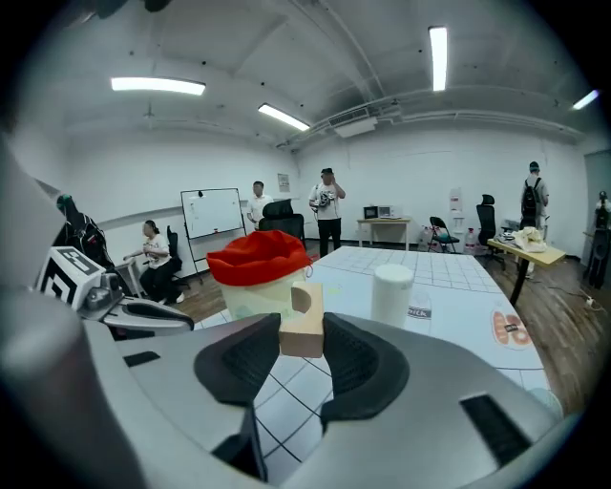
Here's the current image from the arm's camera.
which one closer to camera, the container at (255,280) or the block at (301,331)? The block
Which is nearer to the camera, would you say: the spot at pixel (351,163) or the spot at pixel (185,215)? The spot at pixel (185,215)
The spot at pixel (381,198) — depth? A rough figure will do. About 10 feet
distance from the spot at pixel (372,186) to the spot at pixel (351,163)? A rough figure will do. About 3 feet
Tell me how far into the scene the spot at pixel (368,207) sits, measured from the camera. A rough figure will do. About 9 feet
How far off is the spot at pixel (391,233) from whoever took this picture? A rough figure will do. About 10 feet
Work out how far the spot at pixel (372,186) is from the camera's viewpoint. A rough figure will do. About 11 feet
